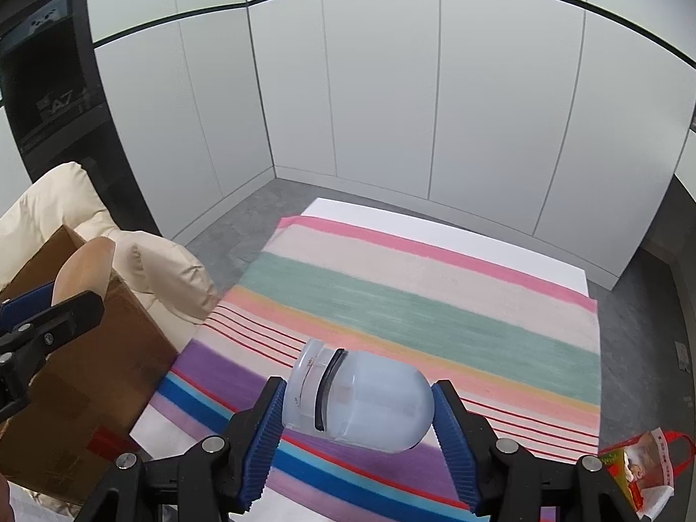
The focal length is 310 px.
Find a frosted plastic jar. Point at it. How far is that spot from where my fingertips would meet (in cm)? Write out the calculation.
Where the fingertips would meet: pixel (358, 391), depth ≈ 12.9 cm
Frosted plastic jar: pixel (360, 400), depth ≈ 10.5 cm
Forward = object depth - fingertip depth = 10.5 - 12.9 = -2.4 cm
Right of the fingertips ≈ 0.0 cm
Down from the fingertips ≈ -0.3 cm
Distance = √(forward² + right² + down²) = √((-2.4)² + 0.0² + (-0.3)²) = 2.4 cm
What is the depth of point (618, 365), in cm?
79.4
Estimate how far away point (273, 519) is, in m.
0.255
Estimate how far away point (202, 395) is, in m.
0.334
